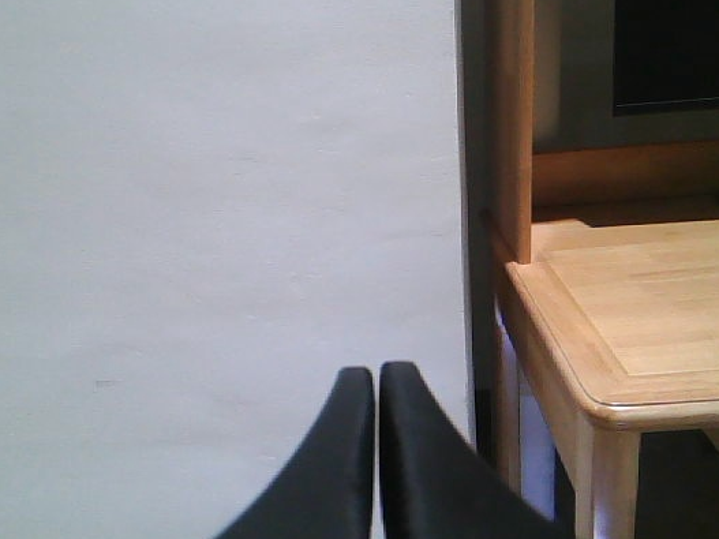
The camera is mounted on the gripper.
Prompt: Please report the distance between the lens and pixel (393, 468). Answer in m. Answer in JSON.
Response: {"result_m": 0.096}

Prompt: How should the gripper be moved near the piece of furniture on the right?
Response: It should approach slowly and avoid striking or scraping the furniture's edges and finish.

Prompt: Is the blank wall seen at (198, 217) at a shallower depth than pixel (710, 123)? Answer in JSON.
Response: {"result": true}

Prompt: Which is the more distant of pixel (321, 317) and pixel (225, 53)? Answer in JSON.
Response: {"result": "pixel (321, 317)"}

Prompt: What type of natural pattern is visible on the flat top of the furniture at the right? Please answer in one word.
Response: Woodgrain

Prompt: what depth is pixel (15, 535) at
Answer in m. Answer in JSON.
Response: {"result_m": 0.959}

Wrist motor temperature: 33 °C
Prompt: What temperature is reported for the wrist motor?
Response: 33 °C

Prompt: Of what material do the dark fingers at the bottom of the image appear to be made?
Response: They appear to be made of black plastic or rubber.

